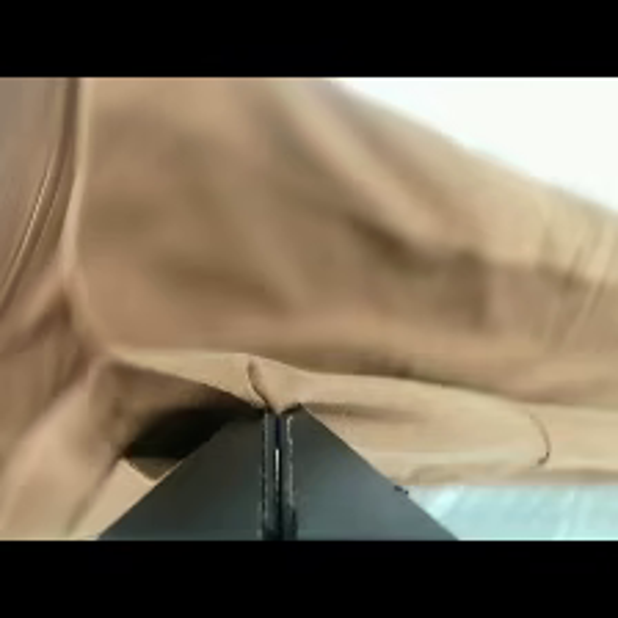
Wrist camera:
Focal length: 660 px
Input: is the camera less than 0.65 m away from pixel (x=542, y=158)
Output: yep
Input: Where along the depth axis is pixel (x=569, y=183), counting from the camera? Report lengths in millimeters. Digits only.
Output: 408
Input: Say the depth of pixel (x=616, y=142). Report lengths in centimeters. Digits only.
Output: 43.0
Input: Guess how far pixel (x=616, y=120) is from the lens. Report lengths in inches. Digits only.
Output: 16.8
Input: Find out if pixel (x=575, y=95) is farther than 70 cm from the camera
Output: nope
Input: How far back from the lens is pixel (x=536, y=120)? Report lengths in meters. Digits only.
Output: 0.384
